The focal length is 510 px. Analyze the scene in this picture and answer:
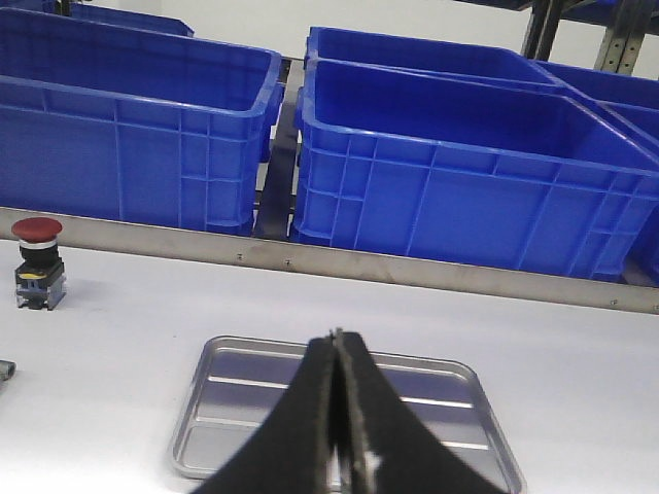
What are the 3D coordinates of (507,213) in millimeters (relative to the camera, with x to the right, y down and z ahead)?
(204, -24, 575)

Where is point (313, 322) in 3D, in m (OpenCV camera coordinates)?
(-0.013, 0.087, 0.504)

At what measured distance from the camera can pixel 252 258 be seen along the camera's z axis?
0.594m

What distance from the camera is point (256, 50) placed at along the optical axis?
0.779 meters

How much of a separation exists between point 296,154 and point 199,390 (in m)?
0.518

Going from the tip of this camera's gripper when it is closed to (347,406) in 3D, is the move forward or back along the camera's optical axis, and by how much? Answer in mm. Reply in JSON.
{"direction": "back", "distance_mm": 30}

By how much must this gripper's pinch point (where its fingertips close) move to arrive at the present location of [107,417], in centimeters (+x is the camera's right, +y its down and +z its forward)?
(-15.5, 9.5, 23.9)

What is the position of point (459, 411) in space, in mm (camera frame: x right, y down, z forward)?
(107, 142, 411)

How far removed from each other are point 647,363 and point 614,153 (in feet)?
0.926

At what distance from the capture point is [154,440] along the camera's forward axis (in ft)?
1.123

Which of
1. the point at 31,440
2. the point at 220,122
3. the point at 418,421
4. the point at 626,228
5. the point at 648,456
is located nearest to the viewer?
the point at 418,421

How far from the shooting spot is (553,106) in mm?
823

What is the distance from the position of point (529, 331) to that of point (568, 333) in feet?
0.150

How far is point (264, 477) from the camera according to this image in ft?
0.212

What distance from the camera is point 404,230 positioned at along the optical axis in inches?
23.19

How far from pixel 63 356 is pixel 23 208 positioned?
24.7 centimetres

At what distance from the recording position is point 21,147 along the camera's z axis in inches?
21.12

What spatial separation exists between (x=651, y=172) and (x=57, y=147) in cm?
62.7

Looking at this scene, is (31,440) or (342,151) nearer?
(31,440)

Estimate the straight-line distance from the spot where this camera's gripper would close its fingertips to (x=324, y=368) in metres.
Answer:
0.023

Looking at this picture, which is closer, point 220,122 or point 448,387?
point 448,387

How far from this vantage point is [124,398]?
1.224 ft

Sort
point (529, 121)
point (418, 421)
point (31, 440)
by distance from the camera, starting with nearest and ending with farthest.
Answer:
point (418, 421) < point (31, 440) < point (529, 121)

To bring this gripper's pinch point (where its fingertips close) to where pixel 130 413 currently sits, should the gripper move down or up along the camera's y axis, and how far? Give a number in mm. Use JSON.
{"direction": "down", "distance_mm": 94}

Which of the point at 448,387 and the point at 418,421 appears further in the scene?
the point at 448,387

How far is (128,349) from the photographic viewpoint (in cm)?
42.5

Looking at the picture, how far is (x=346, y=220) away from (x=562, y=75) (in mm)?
725
